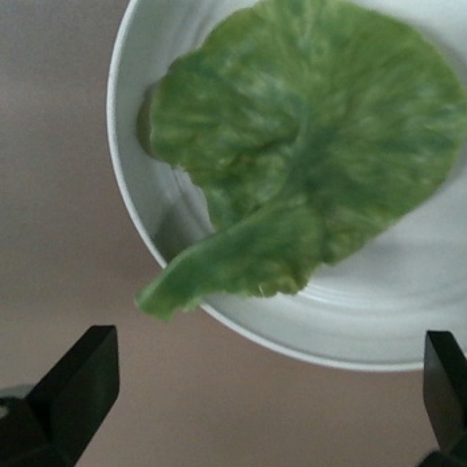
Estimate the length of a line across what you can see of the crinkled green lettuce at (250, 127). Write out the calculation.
True span ≈ 9.9 cm
Opposite edges: (194, 51), (345, 255)
Span in the image = √((345 - 194)² + (255 - 51)²) = 254 px
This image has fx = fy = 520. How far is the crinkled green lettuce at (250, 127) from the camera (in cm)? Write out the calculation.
Depth = focal length · true span / span in the image = 520 · 9.9 / 254 = 20.3 cm
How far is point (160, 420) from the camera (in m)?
0.276
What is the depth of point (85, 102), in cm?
21.3
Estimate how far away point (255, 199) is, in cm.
21.2
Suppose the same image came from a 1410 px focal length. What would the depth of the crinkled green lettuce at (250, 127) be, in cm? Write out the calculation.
Depth = focal length · true span / span in the image = 1410 · 9.9 / 254 = 55.0 cm
